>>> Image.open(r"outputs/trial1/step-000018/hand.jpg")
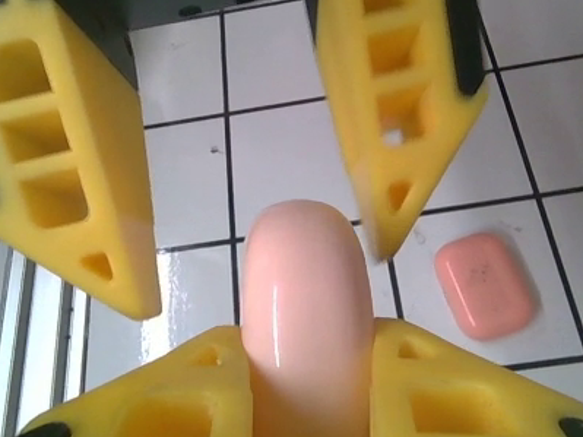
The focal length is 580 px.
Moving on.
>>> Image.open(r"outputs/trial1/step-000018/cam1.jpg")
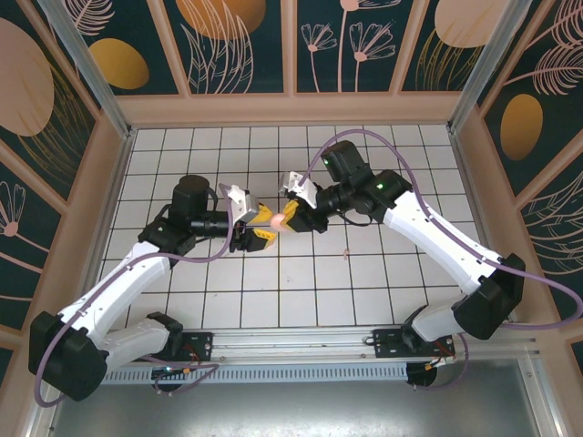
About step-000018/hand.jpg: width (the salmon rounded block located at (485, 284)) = 53 millimetres
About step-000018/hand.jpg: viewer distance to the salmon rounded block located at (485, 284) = 329 millimetres
